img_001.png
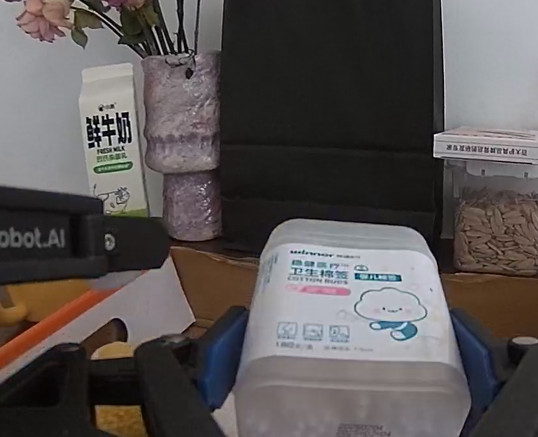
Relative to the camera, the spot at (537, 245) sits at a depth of 0.44 meters.
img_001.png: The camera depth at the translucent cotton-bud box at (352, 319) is 0.12 meters.
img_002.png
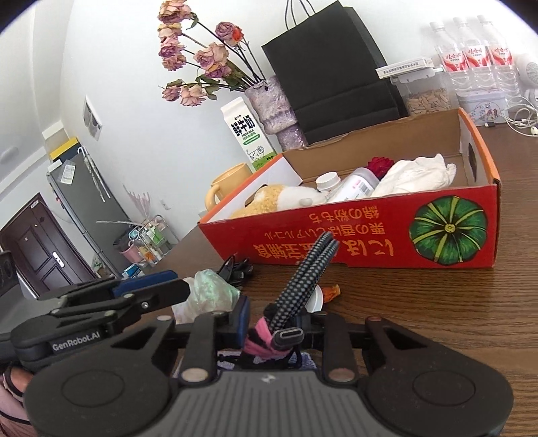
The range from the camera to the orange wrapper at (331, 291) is 0.20 meters.
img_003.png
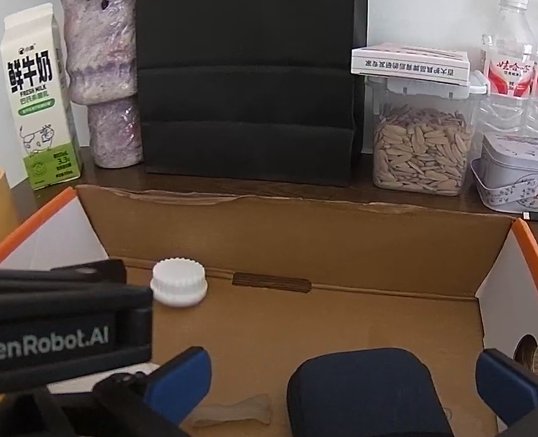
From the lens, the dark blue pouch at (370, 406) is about 0.17 meters away.
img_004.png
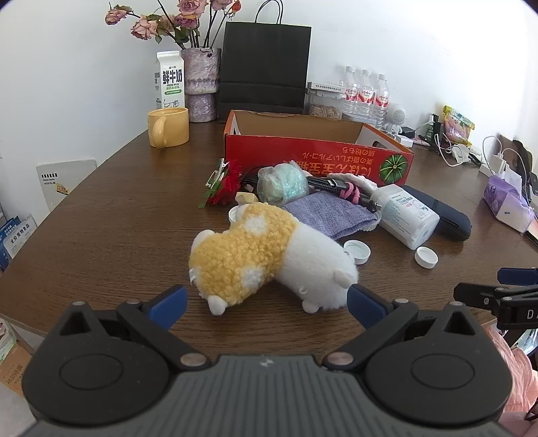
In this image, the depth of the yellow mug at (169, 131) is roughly 0.49 meters.
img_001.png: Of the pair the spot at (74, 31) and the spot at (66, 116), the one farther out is the spot at (66, 116).
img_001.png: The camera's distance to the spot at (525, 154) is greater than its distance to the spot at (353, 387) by 0.27 meters.
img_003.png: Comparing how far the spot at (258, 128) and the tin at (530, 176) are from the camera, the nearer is the tin at (530, 176).
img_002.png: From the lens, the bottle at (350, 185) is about 0.22 meters away.
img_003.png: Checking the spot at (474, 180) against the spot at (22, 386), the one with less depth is the spot at (22, 386).
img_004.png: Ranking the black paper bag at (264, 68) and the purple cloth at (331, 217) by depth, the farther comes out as the black paper bag.
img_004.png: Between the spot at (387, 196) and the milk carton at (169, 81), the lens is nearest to the spot at (387, 196).
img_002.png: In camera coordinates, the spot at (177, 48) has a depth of 0.45 meters.
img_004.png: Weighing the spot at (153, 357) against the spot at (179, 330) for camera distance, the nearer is the spot at (153, 357).
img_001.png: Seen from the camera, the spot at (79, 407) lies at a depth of 0.07 meters.
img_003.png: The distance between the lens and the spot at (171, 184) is 0.49 meters.
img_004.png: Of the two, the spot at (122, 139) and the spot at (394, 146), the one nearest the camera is the spot at (394, 146).
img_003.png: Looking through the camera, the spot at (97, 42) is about 0.45 meters away.
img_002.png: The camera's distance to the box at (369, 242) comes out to 0.18 meters.
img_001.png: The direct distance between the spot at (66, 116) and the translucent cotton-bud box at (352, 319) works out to 0.84 meters.
